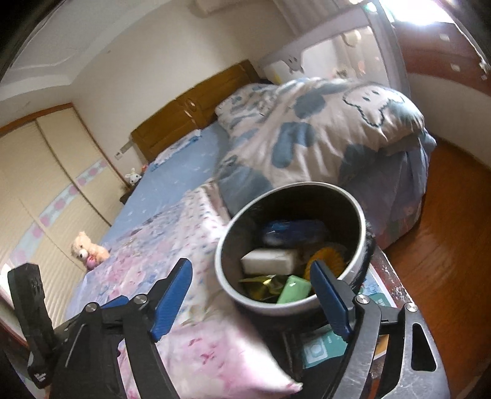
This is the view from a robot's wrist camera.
Question: nearer the camera? the white block at pixel (270, 260) or the green milk carton at pixel (294, 288)
Options: the green milk carton | the white block
Answer: the green milk carton

Question: Can you estimate how far the blue plastic wrapper at pixel (291, 231) is from the green milk carton at pixel (294, 288)?
Options: 98 millimetres | 32 millimetres | 56 millimetres
Answer: 98 millimetres

Question: How wide does the hand have to open to take the white block at pixel (270, 260)?
Options: 18 millimetres | 87 millimetres | 8 millimetres | 40 millimetres
Answer: 40 millimetres

Question: Find the distance between the round trash bin at pixel (225, 276) and the camera.
Options: 444 millimetres | 234 millimetres | 123 millimetres
Answer: 234 millimetres

Question: For this image, determine the depth of the blue plastic wrapper at pixel (291, 231).
Options: 506 millimetres | 93 millimetres | 163 millimetres | 287 millimetres
Answer: 287 millimetres

Question: Checking: how far is the round trash bin at pixel (225, 276) from the white block at pixel (270, 260)?
Options: 27 millimetres | 45 millimetres | 74 millimetres
Answer: 74 millimetres

